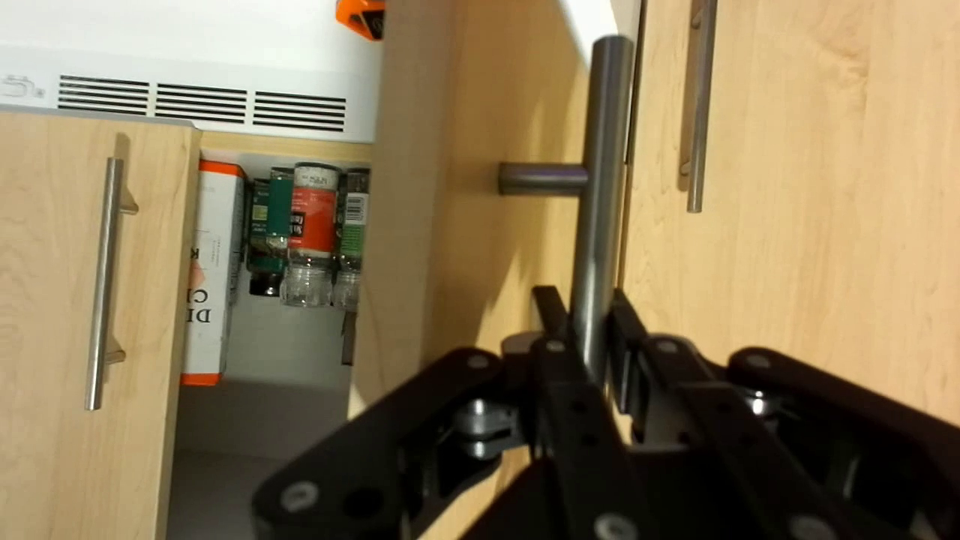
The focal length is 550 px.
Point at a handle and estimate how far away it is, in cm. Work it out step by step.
Pixel: (98, 358)
Opposite edges: (101, 405), (122, 160)
Apparent size = √((122 - 101)² + (405 - 160)²) = 246 px
Physical size ≈ 20.4 cm
Depth = focal length × physical size / apparent size = 550 × 20.4 / 246 = 45.6 cm
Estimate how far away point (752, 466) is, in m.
0.083
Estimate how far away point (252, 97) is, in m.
0.491
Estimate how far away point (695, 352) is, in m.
0.127
